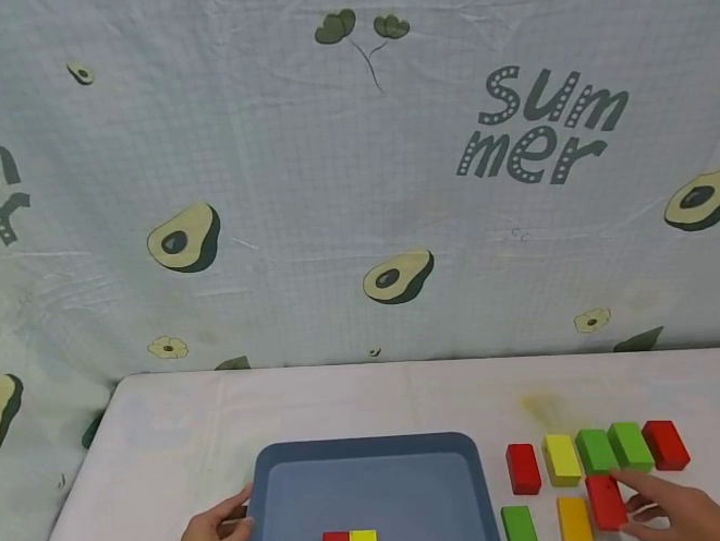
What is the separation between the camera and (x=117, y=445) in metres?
0.663

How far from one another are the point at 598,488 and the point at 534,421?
12.1cm

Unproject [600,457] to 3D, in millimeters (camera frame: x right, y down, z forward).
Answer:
(285, 246, 606)

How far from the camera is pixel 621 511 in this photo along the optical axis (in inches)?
20.78

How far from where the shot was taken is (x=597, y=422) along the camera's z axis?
0.652 meters

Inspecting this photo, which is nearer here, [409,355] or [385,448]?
[385,448]

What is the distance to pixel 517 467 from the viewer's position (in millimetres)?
604

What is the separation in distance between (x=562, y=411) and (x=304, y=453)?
0.341 meters

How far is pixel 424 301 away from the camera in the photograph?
0.717m

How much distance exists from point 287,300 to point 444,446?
0.952 ft

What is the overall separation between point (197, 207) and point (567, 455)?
53.8 cm

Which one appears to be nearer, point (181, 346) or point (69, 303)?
point (69, 303)

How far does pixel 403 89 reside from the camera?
21.08 inches

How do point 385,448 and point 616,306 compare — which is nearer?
point 385,448

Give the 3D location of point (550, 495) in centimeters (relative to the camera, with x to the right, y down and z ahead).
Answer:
(21.9, 28.8, 58.3)

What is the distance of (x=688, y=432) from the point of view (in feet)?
2.104

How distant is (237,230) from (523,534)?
0.496 m

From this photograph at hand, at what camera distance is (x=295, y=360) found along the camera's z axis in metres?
0.774

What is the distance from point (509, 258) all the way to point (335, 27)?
0.356m

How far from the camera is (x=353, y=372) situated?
77.8 cm

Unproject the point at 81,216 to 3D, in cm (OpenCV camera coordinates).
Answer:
(-30.6, -6.5, 57.2)
